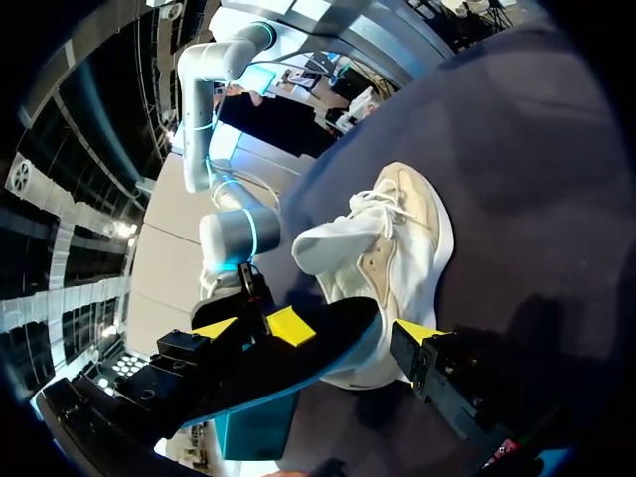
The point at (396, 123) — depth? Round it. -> 37 cm
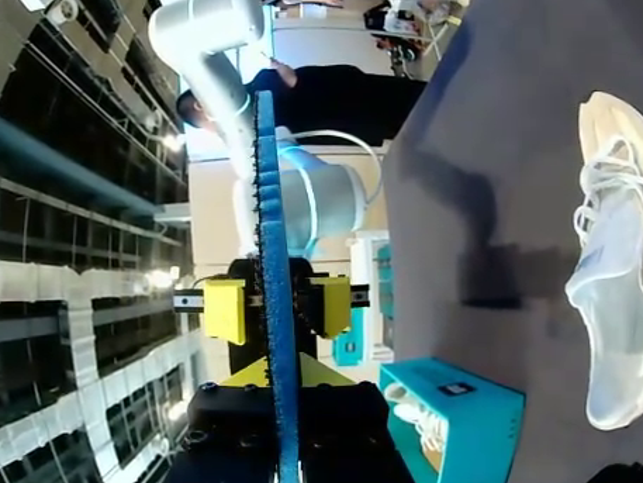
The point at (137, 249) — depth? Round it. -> 537 cm
